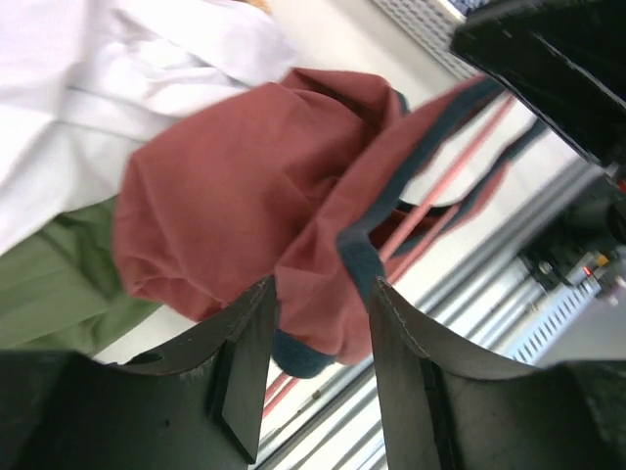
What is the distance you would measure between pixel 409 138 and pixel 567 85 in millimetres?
86

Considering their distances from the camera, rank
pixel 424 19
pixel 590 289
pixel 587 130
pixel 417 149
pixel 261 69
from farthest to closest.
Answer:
pixel 590 289 → pixel 424 19 → pixel 261 69 → pixel 417 149 → pixel 587 130

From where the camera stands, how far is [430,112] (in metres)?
0.213

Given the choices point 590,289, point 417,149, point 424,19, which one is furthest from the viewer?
point 590,289

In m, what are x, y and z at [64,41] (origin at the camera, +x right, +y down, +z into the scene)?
(-0.165, -0.126, 0.245)

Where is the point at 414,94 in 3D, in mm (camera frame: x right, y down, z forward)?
(119, -175, 471)

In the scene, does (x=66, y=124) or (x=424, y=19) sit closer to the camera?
(x=66, y=124)

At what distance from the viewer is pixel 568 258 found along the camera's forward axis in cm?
49.2

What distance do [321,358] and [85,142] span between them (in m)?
0.246

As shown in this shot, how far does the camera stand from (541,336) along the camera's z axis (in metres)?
0.479

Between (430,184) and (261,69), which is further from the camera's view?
(430,184)

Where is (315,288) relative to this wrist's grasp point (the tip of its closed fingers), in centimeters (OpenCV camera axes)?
(-0.2, 0.6, 3.4)

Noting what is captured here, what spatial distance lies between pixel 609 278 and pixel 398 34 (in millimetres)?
435

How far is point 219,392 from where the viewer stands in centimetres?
7.4

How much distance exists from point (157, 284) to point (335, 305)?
213mm

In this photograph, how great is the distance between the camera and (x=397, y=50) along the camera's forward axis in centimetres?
47.2

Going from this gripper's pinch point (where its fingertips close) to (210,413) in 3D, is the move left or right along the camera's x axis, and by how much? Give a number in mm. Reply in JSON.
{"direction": "left", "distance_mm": 20}

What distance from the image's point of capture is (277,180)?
298mm

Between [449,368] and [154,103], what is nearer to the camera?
[449,368]

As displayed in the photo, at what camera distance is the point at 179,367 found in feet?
0.213

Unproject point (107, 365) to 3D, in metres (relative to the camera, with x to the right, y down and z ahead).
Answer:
(-0.023, 0.014, 0.042)

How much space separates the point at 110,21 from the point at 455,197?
39.5 cm

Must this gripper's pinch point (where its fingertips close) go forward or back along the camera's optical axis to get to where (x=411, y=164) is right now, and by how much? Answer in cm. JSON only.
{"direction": "forward", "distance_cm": 5.9}

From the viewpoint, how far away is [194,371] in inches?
2.41

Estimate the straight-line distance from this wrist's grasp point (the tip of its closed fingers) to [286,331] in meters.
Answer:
0.045

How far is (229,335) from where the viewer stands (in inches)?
3.48

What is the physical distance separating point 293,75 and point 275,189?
13.6 centimetres
